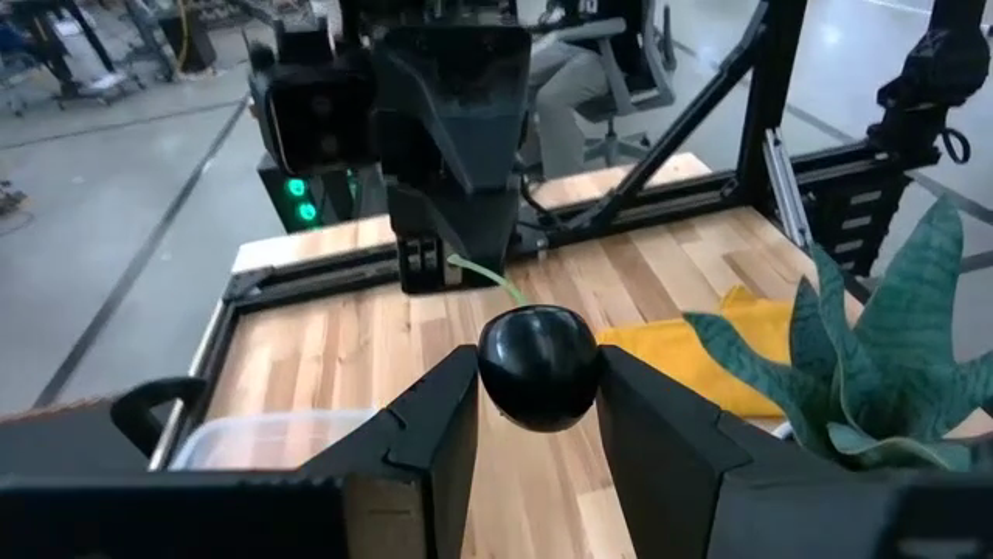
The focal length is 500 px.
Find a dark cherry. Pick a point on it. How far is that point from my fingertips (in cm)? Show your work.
Where the fingertips would meet: at (546, 371), depth ~ 11.0 cm
Dark cherry: at (539, 354), depth ~ 9.3 cm
Forward = object depth - fingertip depth = 9.3 - 11.0 = -1.7 cm
Right of the fingertips ~ -0.3 cm
Down from the fingertips ~ -0.6 cm
Distance = sqrt(forward**2 + right**2 + down**2) = sqrt((-1.7)**2 + (-0.3)**2 + (-0.6)**2) = 1.8 cm
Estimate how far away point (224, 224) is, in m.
2.789
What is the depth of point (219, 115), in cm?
428.7
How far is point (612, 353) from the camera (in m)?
0.101
